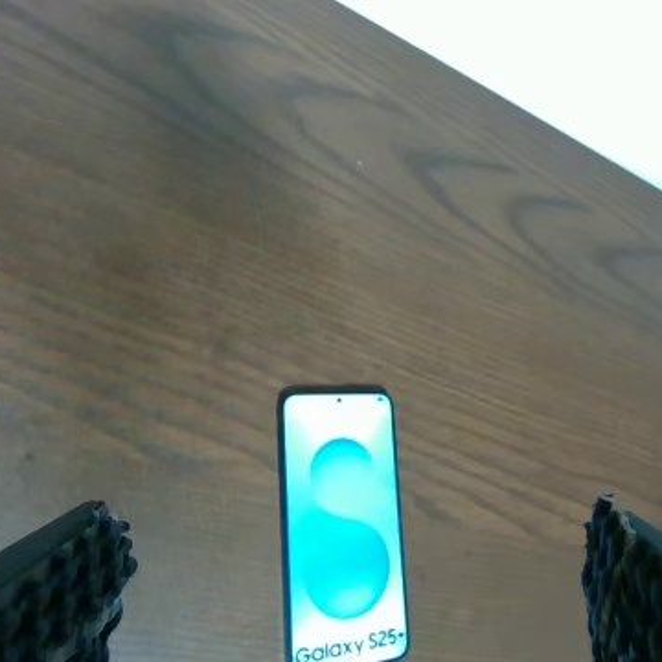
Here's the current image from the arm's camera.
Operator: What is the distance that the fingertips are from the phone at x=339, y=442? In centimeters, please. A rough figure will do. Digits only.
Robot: 26
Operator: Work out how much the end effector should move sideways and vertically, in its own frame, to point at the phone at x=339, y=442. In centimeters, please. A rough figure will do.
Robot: 1 to the left / 14 down
